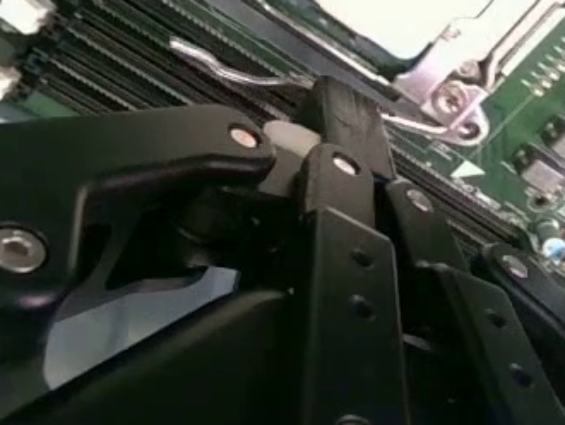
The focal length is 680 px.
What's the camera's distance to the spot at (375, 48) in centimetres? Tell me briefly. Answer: 15.9 cm, roughly.
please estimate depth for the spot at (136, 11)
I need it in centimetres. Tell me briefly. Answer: 15.7 cm from the camera.
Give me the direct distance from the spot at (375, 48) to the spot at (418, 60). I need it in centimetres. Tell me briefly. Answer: Roughly 1.1 cm.
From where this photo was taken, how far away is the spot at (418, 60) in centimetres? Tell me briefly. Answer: 16.0 cm from the camera.
